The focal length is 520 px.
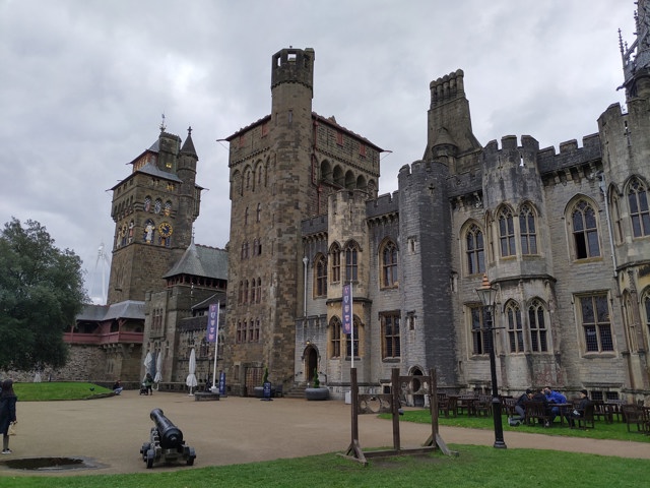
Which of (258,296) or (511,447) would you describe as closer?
(511,447)

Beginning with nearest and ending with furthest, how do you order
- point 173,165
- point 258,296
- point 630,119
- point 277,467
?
point 277,467, point 630,119, point 258,296, point 173,165

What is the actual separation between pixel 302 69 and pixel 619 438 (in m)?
33.2

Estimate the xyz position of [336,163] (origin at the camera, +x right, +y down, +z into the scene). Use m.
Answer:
(0.94, -6.50, 41.66)

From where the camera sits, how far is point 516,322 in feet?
77.6

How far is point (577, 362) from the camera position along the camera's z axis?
2300cm

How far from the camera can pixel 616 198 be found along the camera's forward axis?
22.0 meters

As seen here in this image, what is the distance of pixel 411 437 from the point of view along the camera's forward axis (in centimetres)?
1462

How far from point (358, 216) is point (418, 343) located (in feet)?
31.3

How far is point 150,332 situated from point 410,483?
48201mm

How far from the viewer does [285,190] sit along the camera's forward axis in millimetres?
37688

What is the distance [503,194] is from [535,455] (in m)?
16.1

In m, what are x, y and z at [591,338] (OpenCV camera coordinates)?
(11.90, 4.19, 23.08)

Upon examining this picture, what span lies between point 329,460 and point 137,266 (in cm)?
5918

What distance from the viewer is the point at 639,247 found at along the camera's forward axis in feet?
68.0

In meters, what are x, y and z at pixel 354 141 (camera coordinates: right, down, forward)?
(2.56, -8.71, 44.16)

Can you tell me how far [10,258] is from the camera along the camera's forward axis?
42281mm

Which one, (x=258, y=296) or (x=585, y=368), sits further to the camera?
(x=258, y=296)

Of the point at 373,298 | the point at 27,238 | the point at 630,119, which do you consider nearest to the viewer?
the point at 630,119

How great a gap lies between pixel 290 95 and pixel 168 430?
32.6 metres

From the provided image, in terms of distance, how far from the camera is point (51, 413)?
73.6 feet

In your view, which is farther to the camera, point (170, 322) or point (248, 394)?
point (170, 322)

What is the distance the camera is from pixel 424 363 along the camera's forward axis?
2636 cm
